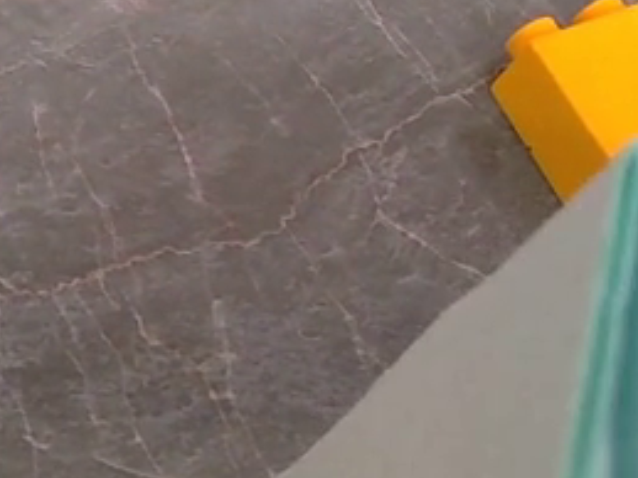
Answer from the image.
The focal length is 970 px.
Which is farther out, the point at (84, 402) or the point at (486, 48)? point at (486, 48)
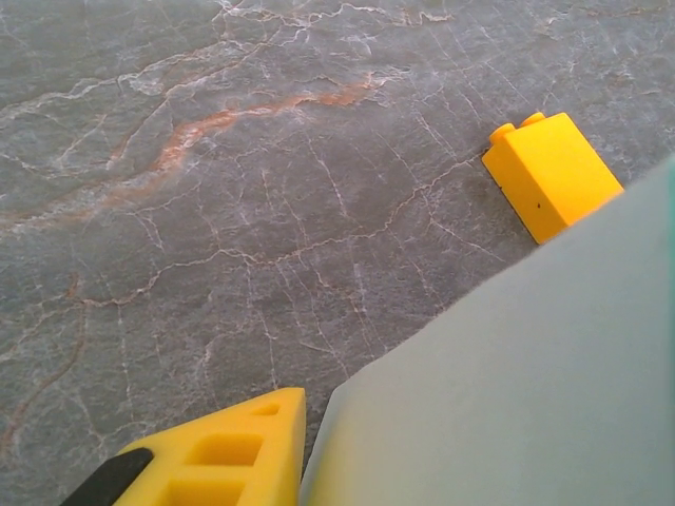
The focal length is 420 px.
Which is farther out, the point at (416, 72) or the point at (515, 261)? point at (416, 72)
